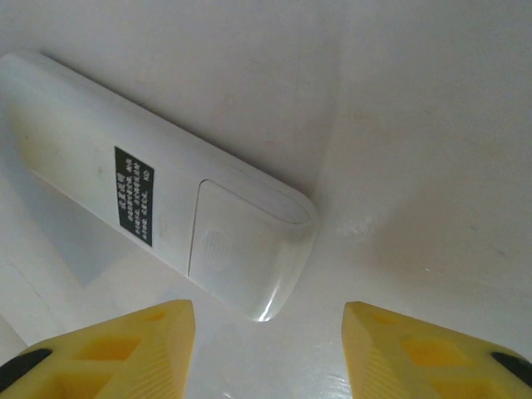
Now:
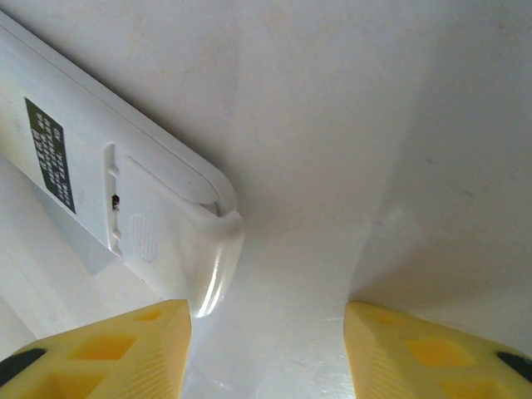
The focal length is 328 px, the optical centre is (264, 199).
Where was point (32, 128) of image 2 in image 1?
[118, 172]
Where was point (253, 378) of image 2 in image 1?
[285, 385]
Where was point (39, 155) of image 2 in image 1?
[119, 196]
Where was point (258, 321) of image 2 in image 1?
[299, 337]
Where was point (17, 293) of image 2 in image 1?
[16, 302]
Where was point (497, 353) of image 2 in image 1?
on the gripper
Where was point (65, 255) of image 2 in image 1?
[92, 272]
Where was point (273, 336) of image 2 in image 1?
[313, 350]
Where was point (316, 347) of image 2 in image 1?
hidden
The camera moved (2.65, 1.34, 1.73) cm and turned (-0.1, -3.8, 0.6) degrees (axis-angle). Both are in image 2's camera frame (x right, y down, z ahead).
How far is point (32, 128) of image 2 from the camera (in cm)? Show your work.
Same point in image 1: (118, 172)
Lens distortion: small
Without the rotation = (118, 172) rotated by (0.1, 3.8, -0.6) degrees = (143, 174)
Shift in x = 143 - 32 = 111 px
Pixels from centre = 143 - 264 = -121 px
Depth = (focal length * move right - pixels from centre * move ahead) / shift = (328 * 2.65 - (-121) * 1.73) / 111 = (869.2 - (-209.33)) / 111 = 1078.53 / 111 = 9.7 cm
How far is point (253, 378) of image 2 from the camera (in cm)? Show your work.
Same point in image 1: (285, 385)
Lens distortion: small
Without the rotation = (285, 385) rotated by (0.1, 3.8, -0.6) degrees = (309, 385)
Shift in x = 309 - 253 = 56 px
Pixels from centre = 309 - 264 = 45 px
Depth = (focal length * move right - pixels from centre * move ahead) / shift = (328 * 2.65 - 45 * 1.73) / 56 = (869.2 - 77.85) / 56 = 791.35 / 56 = 14.1 cm
